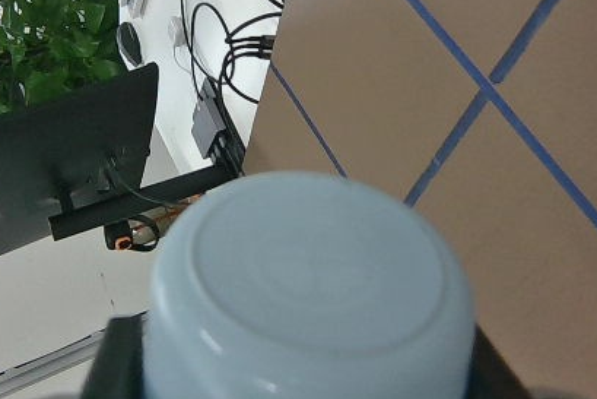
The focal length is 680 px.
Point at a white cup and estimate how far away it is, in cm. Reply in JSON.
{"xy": [311, 323], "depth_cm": 11.0}
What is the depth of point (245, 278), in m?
0.117
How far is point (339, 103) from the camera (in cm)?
66.6
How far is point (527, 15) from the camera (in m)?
0.427
